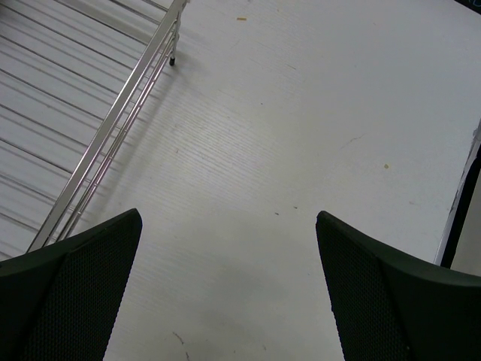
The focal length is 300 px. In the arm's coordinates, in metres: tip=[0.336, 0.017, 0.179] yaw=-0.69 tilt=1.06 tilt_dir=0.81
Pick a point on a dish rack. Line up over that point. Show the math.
Dish rack: pixel (83, 60)
Spot straight below the gripper: (216, 225)
Offset right in the image ~ -0.149 m
Offset up in the image ~ 0.177 m
Image right, in the arm's axes = (cos(yaw), sin(yaw)) = (cos(-0.69), sin(-0.69)) = (0.771, -0.637)
Image up, in the arm's axes = (-sin(yaw), cos(yaw)) = (0.637, 0.771)
Move = offset right * image right + offset up * image up = -0.149 * (0.771, -0.637) + 0.177 * (0.637, 0.771) = (-0.002, 0.231) m
Goal = tip + move = (0.336, 0.017) + (-0.002, 0.231) = (0.334, 0.248) m
Length of the move = sqrt((-0.002)**2 + 0.231**2) = 0.231 m
Lined up before the move (within 0.02 m)? 0.231 >= 0.02, so no
